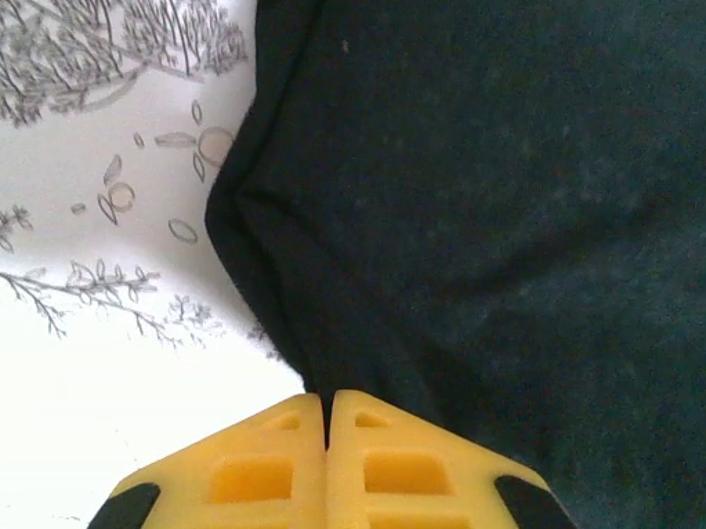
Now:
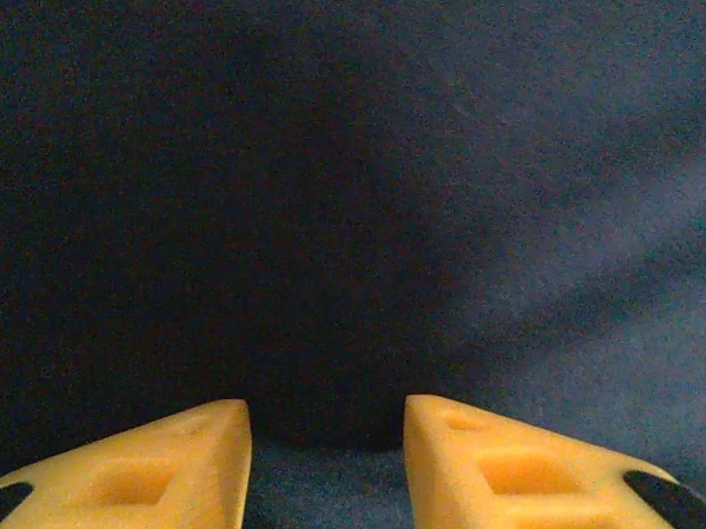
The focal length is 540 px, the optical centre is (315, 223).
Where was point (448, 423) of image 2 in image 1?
on the gripper
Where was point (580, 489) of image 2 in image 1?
on the gripper
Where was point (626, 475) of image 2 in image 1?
on the gripper
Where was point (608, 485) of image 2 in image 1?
on the gripper
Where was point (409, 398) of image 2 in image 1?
on the gripper
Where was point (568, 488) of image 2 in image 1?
on the gripper
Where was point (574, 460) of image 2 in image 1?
on the gripper
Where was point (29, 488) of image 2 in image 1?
on the gripper
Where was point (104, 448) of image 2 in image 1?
on the gripper
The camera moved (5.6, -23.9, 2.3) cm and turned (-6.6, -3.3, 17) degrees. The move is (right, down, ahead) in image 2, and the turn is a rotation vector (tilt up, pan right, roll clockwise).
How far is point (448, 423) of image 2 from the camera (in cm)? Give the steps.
In image 1: it moves with the camera, so can't triangulate
Estimated depth ≈ 7.9 cm
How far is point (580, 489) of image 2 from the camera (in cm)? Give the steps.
In image 1: it moves with the camera, so can't triangulate
Estimated depth ≈ 6.2 cm
